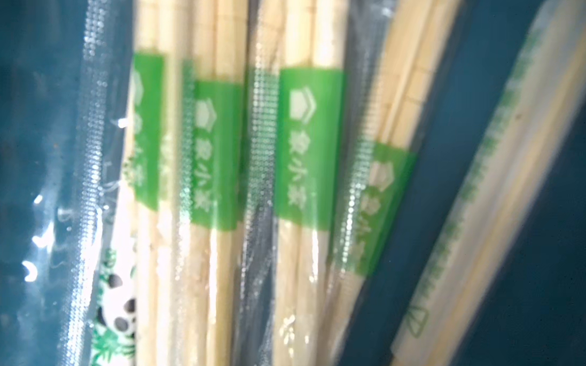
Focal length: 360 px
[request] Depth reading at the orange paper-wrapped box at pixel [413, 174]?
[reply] I can't find the orange paper-wrapped box in this picture.
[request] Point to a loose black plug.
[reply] I don't see the loose black plug anywhere in the frame.
